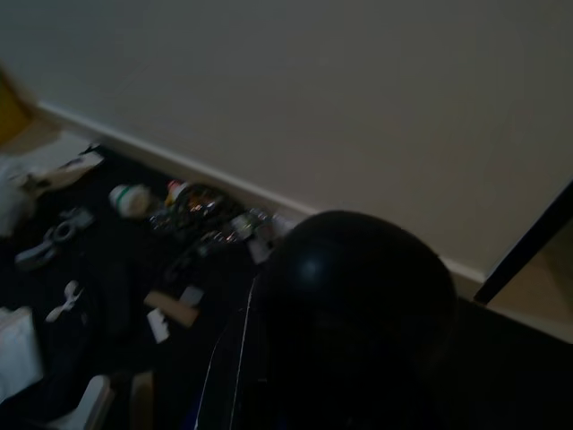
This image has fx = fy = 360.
Which is closer to where the photo was taken from, point (353, 20) or point (75, 119)? Point (353, 20).
Out of point (142, 200) and point (480, 105), which one is the farther away? The more distant is point (142, 200).
From point (172, 176), how far is point (75, 119)? (Unit: metres) Close to 0.325 meters.
how far between point (480, 105) and point (123, 288)
(Unit: metres) Just about 0.671 meters.
